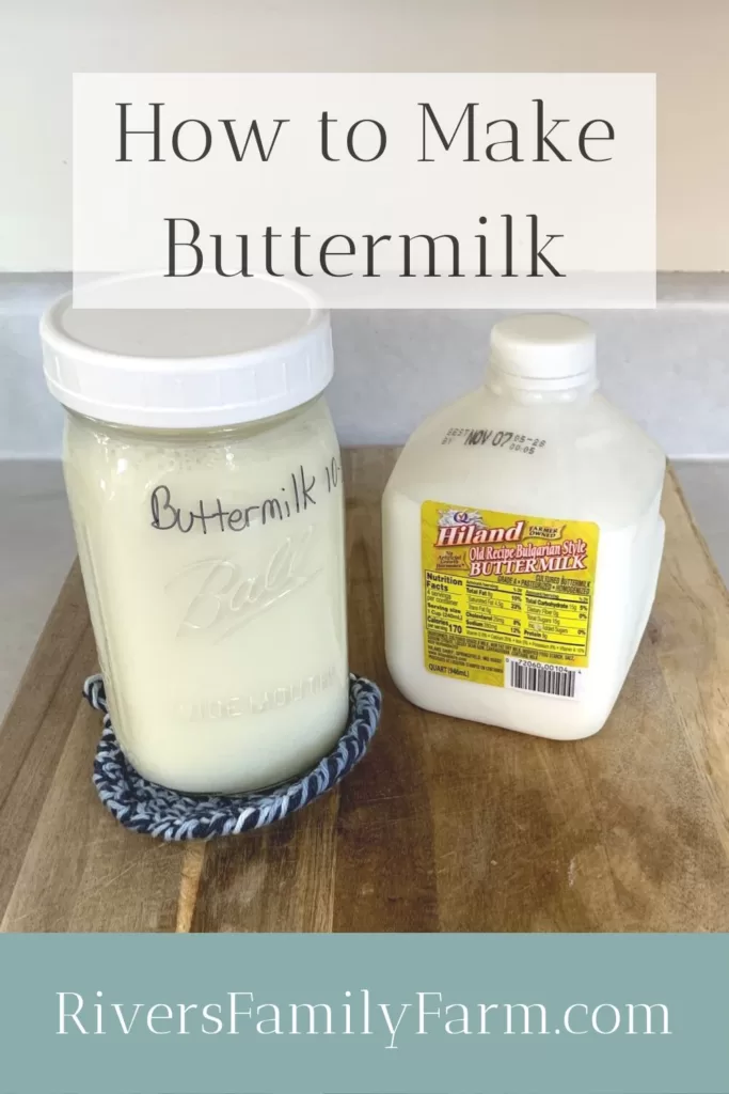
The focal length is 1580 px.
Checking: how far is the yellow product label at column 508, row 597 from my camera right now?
Approximately 23.7 inches.

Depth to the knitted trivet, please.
Approximately 22.7 inches.

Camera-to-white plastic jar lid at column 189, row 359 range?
Approximately 19.4 inches.

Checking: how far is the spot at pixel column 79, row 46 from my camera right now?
Approximately 29.9 inches.

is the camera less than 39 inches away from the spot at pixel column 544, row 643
Yes.

